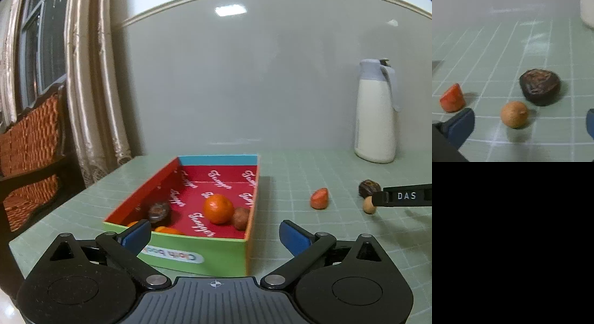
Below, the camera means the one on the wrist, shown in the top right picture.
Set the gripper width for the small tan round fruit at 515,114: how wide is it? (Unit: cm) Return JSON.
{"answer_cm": 2.9}
